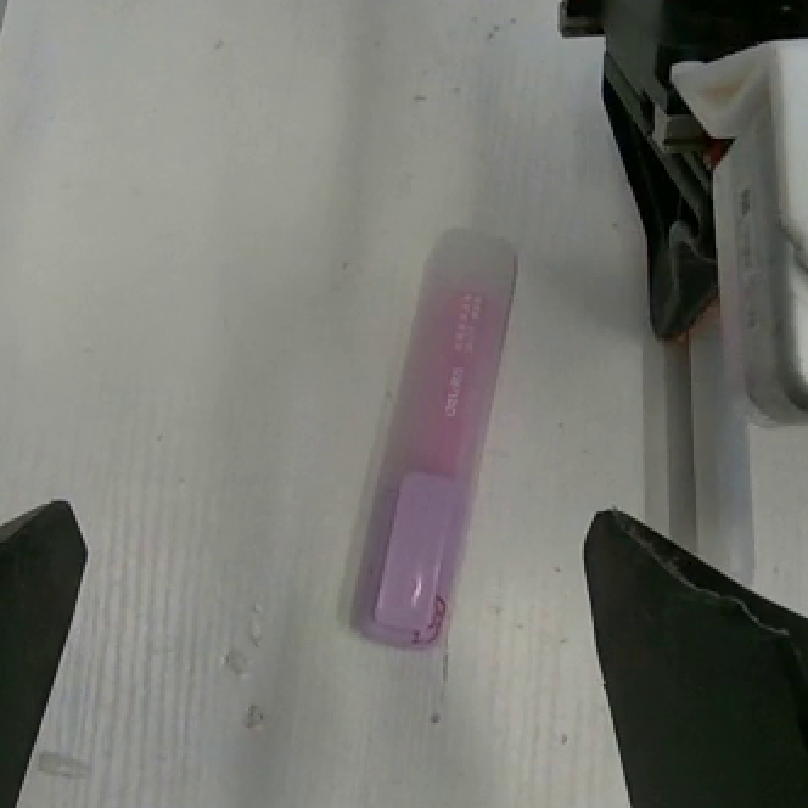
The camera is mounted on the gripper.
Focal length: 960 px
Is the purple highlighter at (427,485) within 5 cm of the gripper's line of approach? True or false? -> False.
